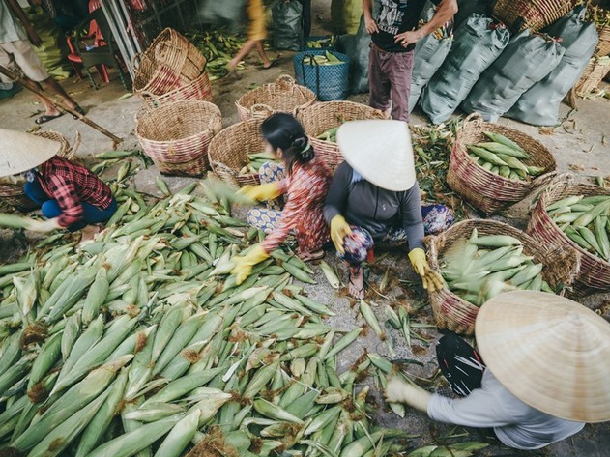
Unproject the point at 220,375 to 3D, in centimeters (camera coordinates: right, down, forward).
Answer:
(-50, 88, 183)

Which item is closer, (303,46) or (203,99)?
(203,99)

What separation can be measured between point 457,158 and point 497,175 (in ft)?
1.49

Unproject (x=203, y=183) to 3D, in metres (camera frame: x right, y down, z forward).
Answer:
(-1.02, -0.46, 3.18)

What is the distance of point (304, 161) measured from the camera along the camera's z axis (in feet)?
7.27

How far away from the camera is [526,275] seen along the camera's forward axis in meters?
2.05

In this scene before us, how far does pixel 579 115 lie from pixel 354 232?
476 cm

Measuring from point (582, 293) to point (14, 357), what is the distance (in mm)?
3912

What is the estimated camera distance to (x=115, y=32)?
4.86 meters

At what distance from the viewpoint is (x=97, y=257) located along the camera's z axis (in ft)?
7.70

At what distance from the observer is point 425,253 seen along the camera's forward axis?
2232 mm

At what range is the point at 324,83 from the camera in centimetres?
452

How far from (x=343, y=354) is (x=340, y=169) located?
52.6 inches

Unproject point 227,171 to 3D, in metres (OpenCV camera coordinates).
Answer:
(-0.72, -0.53, 2.94)

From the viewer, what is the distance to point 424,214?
2618 mm

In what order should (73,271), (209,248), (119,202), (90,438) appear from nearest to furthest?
(90,438) < (73,271) < (209,248) < (119,202)

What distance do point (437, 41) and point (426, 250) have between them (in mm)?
2865

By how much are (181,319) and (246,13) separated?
4.29 metres

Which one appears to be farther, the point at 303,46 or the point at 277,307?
the point at 303,46

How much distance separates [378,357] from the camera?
207 cm

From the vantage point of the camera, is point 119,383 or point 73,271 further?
point 73,271

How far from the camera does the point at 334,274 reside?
8.72 ft

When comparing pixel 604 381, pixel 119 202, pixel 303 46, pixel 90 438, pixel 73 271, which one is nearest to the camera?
pixel 604 381
